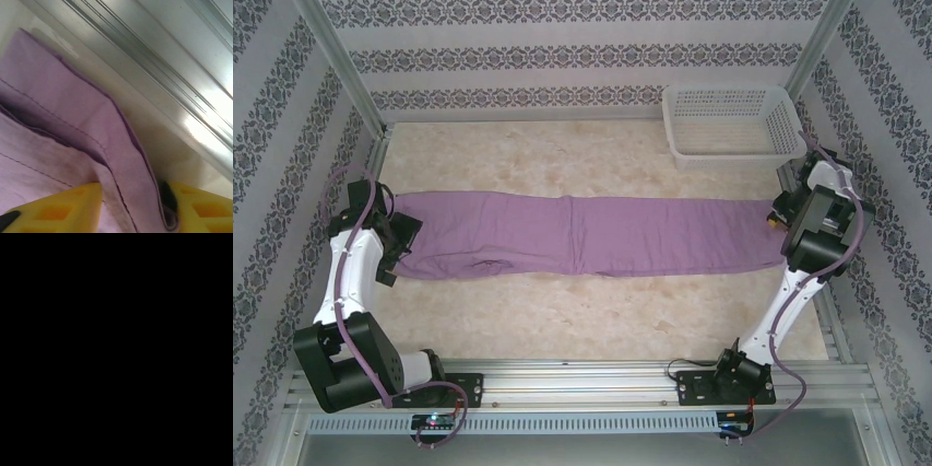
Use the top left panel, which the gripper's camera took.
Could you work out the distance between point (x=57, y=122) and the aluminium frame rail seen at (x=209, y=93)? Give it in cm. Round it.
~7 cm
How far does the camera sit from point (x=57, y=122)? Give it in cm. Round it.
Roughly 8 cm.
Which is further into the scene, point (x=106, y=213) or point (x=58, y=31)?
I'd go with point (x=106, y=213).
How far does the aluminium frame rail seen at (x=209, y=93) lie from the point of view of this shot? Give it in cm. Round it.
It's 8 cm away.
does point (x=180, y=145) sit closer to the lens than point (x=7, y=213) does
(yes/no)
No.
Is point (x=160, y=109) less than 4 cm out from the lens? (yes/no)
No.
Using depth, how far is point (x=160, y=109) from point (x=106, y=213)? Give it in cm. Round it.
Best guess: 6 cm.
